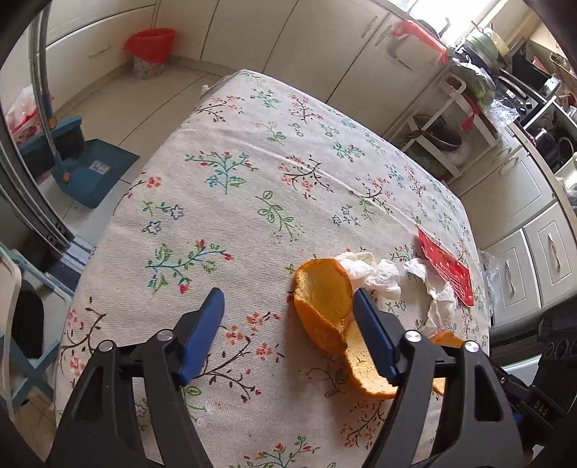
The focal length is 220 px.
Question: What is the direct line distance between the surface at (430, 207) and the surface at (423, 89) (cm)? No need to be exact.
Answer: 94 centimeters

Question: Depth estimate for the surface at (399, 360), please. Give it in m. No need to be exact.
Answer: 0.06 meters

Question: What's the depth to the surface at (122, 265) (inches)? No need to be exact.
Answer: 4 inches

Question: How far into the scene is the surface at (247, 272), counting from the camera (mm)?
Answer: 135 millimeters

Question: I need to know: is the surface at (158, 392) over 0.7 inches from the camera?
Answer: yes

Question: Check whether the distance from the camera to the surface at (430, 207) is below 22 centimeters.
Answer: no

